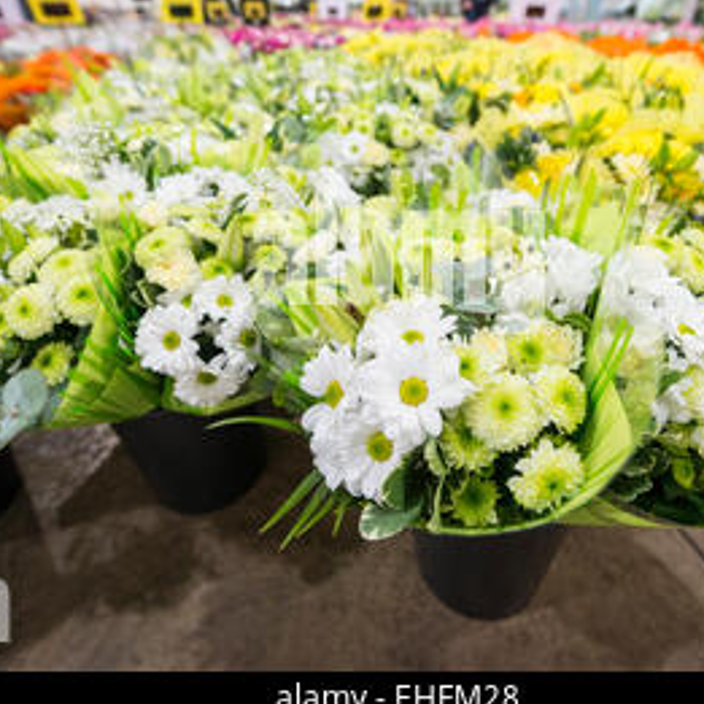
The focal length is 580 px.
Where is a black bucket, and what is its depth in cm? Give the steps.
Position in the image: (195, 459)
Endpoints: (117, 435), (262, 470)
Size in pixels = √((262 - 117)² + (470 - 435)²) = 149 px
Real size ≈ 19.1 cm
Distance = focal length × real size / size in pixels = 580 × 19.1 / 149 = 74.3 cm
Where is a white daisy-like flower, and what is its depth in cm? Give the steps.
Position in the image: (414, 389)
Endpoints: (376, 411), (457, 365)
Size in pixels = √((457 - 376)² + (411 - 365)²) = 93 px
Real size ≈ 6.7 cm
Distance = focal length × real size / size in pixels = 580 × 6.7 / 93 = 41.8 cm
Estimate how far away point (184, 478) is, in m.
0.748
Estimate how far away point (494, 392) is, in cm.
42.5
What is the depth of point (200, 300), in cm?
54.8
